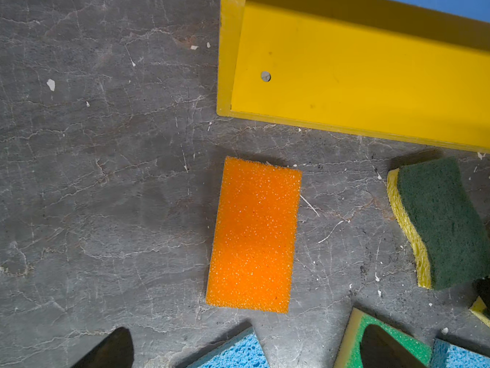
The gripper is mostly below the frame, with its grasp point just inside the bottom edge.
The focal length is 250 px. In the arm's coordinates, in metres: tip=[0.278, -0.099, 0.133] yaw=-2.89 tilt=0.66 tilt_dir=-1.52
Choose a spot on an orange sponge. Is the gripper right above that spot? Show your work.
Orange sponge: pixel (254, 235)
Going straight down, the gripper lands at: (228, 297)
Offset right in the picture ≈ 0.020 m
Offset up in the picture ≈ 0.045 m
Picture right, in the arm's axes = (cos(yaw), sin(yaw)) = (cos(-2.89), sin(-2.89)) = (-0.969, -0.249)
Picture up, in the arm's axes = (-sin(yaw), cos(yaw)) = (0.249, -0.969)
Move = offset right · picture right + offset up · picture up = 0.020 · (-0.969, -0.249) + 0.045 · (0.249, -0.969) = (-0.008, -0.049) m
Target = tip + move = (0.278, -0.099) + (-0.008, -0.049) = (0.270, -0.148) m
Length of the move = √((-0.008)² + (-0.049)²) = 0.050 m
Lined up (within 0.02 m)? 0.050 ≥ 0.02, so no
